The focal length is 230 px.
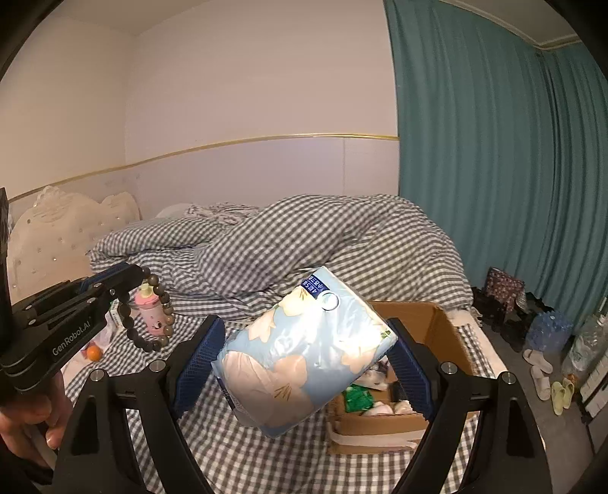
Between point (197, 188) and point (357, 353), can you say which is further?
point (197, 188)

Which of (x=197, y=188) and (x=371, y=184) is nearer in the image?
(x=371, y=184)

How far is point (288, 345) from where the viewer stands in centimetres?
9.1

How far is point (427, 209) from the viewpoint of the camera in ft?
4.463

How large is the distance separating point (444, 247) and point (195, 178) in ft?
4.921

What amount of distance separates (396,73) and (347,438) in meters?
1.626

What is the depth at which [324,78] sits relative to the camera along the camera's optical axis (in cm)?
108.9

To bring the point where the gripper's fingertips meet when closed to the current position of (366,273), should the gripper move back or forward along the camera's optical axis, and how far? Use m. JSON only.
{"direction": "forward", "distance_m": 0.436}

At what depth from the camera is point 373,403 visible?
37.6 cm

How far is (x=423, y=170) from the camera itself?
1.265 meters

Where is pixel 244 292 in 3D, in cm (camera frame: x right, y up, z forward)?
(-16.7, -10.4, 64.3)

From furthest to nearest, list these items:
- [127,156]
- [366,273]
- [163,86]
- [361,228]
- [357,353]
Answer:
[127,156] → [163,86] → [361,228] → [366,273] → [357,353]

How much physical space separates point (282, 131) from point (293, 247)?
0.983m

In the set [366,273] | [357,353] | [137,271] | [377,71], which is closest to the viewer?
[357,353]

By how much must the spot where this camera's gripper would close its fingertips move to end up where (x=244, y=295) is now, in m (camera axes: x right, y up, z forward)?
(-0.173, -0.079, 0.527)

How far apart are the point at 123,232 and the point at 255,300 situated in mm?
544

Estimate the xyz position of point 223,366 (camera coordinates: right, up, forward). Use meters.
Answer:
(-0.035, -0.048, 0.090)

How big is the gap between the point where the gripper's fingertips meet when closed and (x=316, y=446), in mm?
352

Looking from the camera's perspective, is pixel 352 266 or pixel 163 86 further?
pixel 163 86

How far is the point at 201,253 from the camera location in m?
0.627

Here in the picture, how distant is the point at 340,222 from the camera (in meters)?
0.604

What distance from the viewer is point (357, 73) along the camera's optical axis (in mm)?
1048

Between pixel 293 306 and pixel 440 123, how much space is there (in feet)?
5.183

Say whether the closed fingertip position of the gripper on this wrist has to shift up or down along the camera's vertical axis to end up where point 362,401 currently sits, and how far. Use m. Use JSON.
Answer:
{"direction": "down", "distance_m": 0.242}

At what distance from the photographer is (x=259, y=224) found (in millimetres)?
596

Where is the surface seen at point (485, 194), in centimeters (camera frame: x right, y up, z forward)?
(128.6, 42.7, 125.5)

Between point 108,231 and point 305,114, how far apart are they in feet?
5.062
